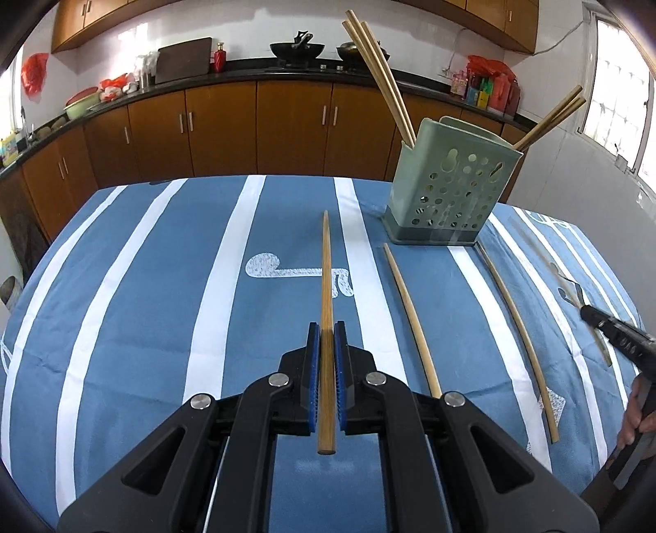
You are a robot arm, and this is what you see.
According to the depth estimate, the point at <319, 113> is 114 centimeters from the camera.
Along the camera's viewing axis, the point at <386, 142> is 130 centimeters out.
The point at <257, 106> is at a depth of 106 centimeters.
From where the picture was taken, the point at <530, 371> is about 17 centimeters away.
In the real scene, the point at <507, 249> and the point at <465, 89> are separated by 192 centimeters, point to point.
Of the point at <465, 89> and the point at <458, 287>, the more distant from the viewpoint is the point at <465, 89>.
